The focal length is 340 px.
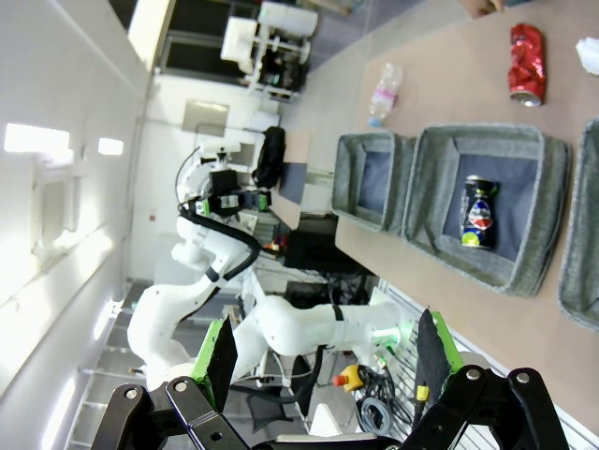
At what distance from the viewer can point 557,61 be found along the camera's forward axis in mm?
359

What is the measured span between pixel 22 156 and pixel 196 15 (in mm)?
4691

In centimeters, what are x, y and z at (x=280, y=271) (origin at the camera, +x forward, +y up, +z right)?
(285.5, -31.8, -14.4)

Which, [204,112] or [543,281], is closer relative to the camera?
[543,281]

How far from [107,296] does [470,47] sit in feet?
16.51

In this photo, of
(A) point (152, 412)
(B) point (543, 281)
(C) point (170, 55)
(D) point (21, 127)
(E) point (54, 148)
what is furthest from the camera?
(C) point (170, 55)

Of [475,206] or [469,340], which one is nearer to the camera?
[475,206]

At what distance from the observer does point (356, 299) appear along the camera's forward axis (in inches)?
103.05

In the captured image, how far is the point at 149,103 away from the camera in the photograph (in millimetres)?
5468

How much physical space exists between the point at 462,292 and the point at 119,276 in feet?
18.19

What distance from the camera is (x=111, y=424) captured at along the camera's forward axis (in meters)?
0.08

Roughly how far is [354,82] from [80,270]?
137.78 inches

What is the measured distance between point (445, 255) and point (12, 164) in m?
2.43

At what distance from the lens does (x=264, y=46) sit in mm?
4515

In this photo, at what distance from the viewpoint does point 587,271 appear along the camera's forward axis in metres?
0.29

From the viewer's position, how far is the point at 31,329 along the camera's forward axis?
6.408 ft

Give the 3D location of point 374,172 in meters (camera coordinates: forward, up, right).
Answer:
(0.889, 0.162, 0.205)

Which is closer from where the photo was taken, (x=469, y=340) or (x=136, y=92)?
(x=469, y=340)

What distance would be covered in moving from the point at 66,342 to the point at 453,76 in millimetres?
3615

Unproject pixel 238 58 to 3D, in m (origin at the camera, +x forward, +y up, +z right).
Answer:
(4.734, 2.652, -0.903)

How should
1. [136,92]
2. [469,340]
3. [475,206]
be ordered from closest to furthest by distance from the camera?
1. [475,206]
2. [469,340]
3. [136,92]

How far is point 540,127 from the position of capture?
40.6 cm

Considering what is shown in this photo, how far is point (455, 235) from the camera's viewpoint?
58.0 cm
